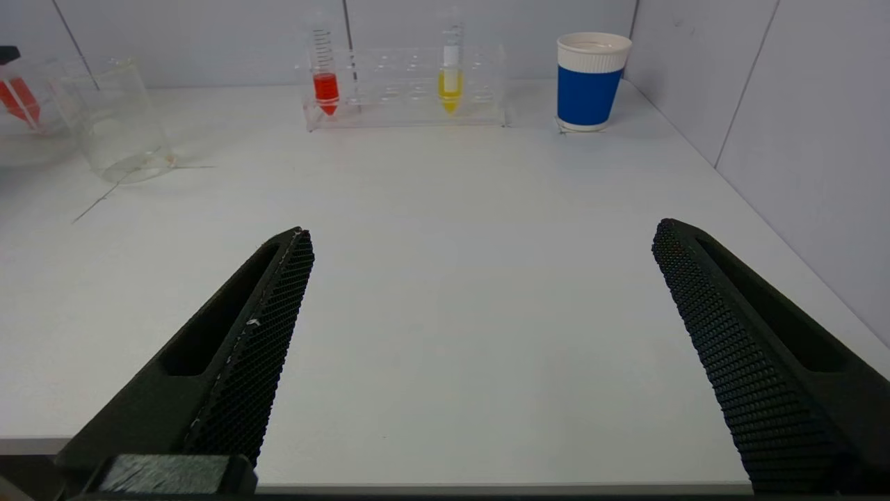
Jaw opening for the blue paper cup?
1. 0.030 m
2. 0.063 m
2
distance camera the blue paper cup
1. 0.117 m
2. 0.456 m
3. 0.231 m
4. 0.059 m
2
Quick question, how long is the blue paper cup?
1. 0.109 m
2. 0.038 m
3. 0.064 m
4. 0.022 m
1
